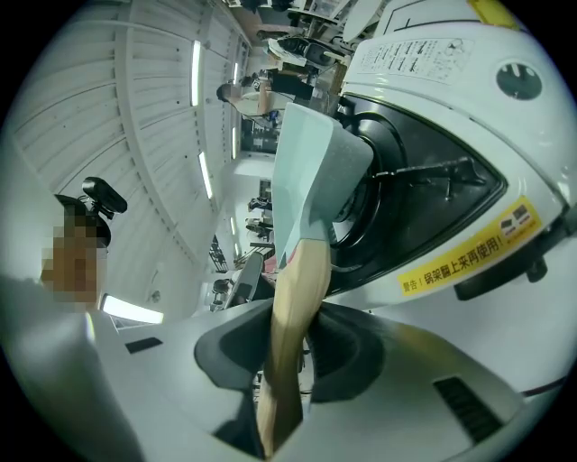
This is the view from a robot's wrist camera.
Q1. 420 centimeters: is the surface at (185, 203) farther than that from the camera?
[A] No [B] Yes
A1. A

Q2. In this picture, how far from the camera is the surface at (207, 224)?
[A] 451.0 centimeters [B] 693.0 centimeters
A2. A

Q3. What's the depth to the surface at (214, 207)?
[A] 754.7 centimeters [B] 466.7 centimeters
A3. B

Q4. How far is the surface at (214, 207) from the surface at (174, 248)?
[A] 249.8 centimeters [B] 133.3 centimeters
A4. A

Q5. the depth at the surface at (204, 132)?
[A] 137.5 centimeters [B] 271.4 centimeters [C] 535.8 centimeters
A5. B

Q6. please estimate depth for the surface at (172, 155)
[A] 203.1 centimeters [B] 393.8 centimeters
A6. A

